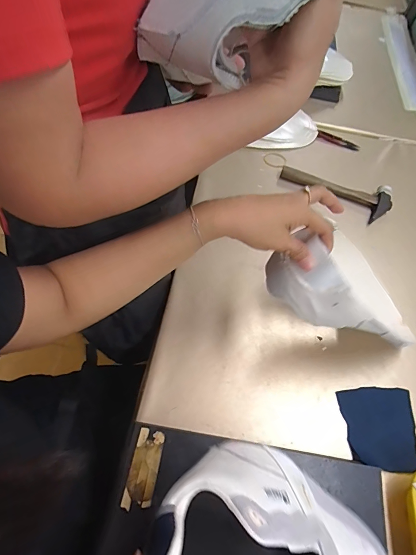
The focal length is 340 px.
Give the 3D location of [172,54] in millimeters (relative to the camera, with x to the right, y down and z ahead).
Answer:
(-29, -185, 280)

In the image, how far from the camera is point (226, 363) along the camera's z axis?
0.484 metres

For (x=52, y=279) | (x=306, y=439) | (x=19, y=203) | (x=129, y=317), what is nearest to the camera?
(x=19, y=203)

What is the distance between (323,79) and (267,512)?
32.06 inches

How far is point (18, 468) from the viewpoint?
0.688 ft

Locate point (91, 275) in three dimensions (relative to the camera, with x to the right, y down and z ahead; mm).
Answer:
(-117, -2, 339)

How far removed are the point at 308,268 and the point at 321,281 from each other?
0.019 meters

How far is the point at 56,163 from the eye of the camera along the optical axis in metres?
0.234

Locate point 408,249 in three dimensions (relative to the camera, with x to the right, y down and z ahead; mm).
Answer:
(371, -52, 624)

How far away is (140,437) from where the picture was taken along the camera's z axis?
403 millimetres

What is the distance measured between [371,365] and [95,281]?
409 millimetres

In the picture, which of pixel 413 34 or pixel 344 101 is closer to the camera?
pixel 344 101

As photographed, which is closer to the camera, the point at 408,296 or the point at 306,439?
the point at 306,439

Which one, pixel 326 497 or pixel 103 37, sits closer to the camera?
pixel 103 37

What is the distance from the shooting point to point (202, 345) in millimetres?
490

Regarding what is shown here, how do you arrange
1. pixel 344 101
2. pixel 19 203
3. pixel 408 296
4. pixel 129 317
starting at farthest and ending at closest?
pixel 344 101, pixel 408 296, pixel 129 317, pixel 19 203

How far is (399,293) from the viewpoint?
0.573 m

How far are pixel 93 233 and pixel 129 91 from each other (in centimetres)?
15.0

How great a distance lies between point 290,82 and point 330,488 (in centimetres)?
42.9

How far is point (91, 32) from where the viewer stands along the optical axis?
24.5cm

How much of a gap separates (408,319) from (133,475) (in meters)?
0.461

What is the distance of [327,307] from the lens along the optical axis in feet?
1.208

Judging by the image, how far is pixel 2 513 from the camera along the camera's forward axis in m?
0.198
